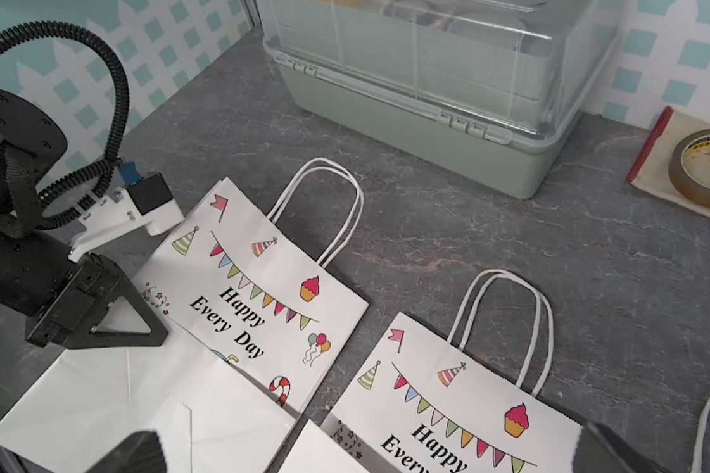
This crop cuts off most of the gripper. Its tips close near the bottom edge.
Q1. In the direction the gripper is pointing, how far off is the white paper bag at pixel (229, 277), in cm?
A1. 31.2 centimeters.

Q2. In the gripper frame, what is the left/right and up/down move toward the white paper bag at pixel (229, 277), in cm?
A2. Left by 14.6 centimeters, then down by 15.7 centimeters.

